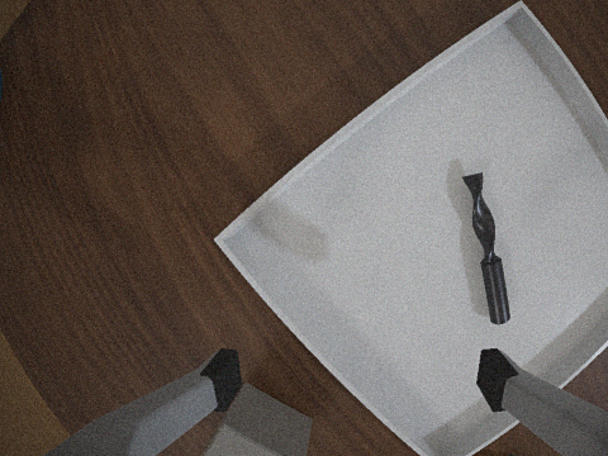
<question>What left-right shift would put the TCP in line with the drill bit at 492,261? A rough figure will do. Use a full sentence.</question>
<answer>Centering the tool tip on the drill bit at 492,261 calls for a sideways translation of 3 inches right.</answer>
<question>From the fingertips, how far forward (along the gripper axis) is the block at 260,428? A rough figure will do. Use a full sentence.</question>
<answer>Only counting the approach direction, the block at 260,428 is forward of the fingertip plane by 1 inch.</answer>
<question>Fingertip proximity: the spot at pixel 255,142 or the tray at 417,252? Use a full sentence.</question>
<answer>Of the spot at pixel 255,142 and the tray at 417,252, the one closer to the gripper's fingertips is the tray at 417,252.</answer>
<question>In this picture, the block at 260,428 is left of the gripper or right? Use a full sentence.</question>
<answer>The block at 260,428 lies to the gripper's left.</answer>
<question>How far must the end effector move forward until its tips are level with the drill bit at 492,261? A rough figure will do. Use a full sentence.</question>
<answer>The drill bit at 492,261 lies ahead of the gripper tips, along the gripper axis, by 2 inches.</answer>
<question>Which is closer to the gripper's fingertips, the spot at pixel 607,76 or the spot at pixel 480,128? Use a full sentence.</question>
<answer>Looking at the spot at pixel 607,76 and the spot at pixel 480,128, the one closer to the robot's fingers is the spot at pixel 480,128.</answer>
